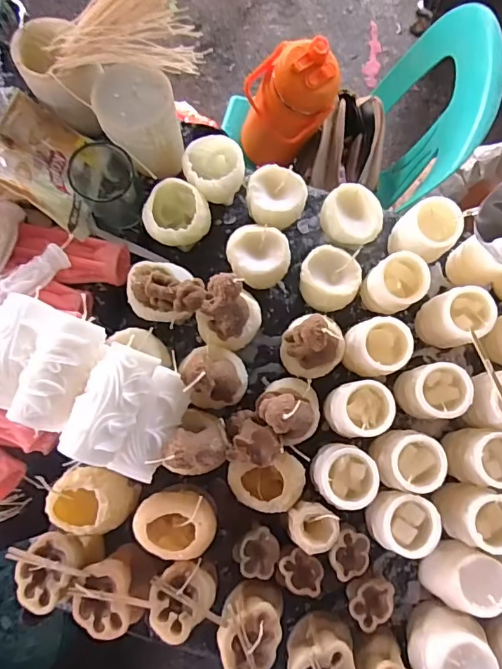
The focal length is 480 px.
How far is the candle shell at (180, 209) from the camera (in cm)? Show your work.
Endpoints: (177, 178), (177, 248)
True size ≈ 8.5 cm
Size in the image = 248 − 178 = 70 px
Distance from the camera = focal length × true size ÷ size in the image = 480 × 8.5 ÷ 70 = 58.3 cm
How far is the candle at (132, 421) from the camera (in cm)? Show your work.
Endpoints: (151, 355), (97, 467)
True size ≈ 12.1 cm
Size in the image = √((151 − 97)² + (467 − 355)²) = 124 px
Distance from the camera = focal length × true size ÷ size in the image = 480 × 12.1 ÷ 124 = 46.8 cm
